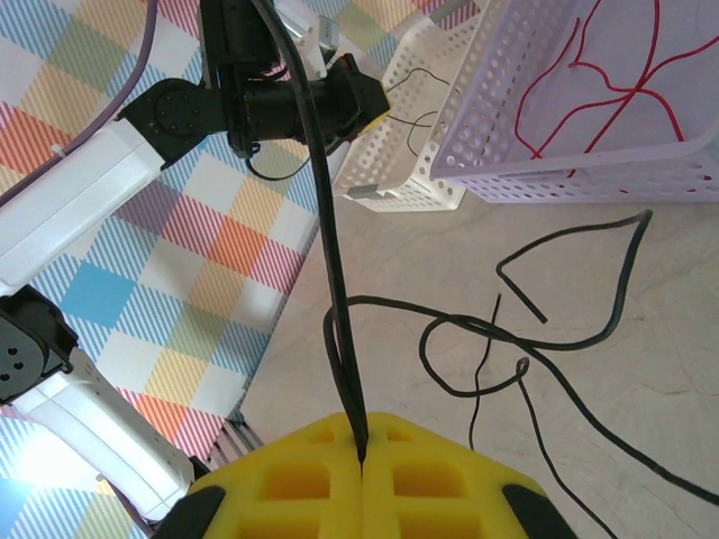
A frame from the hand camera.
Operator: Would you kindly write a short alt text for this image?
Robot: A yellow gripper holds a dark cable above a pale surface, with baskets and another robot arm nearby.
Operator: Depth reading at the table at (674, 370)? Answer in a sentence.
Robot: The table at (674, 370) sits 27.2 cm from the camera.
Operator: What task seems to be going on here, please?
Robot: Sorting cables into baskets
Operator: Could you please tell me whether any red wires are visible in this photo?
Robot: Yes, there are red wires in view.
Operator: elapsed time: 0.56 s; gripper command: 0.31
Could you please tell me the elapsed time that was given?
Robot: 0.56 s
